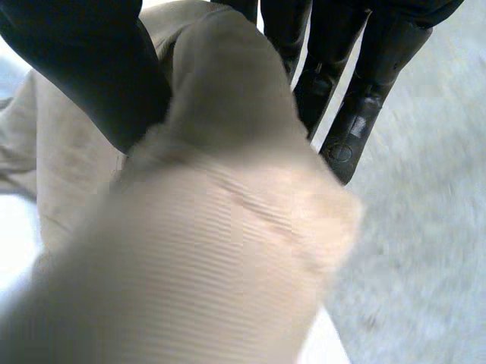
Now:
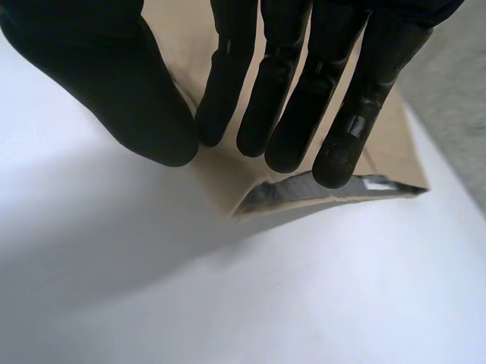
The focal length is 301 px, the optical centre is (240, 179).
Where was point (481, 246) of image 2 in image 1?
out of view
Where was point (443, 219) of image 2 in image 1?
out of view
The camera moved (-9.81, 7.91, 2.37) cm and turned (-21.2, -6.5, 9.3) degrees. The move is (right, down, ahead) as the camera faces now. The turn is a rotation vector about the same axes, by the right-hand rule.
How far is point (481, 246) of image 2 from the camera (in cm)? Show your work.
In image 1: out of view, so can't triangulate
Estimated depth ≈ 50.3 cm
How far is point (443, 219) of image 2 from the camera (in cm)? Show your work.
In image 1: out of view, so can't triangulate
Estimated depth ≈ 47.9 cm
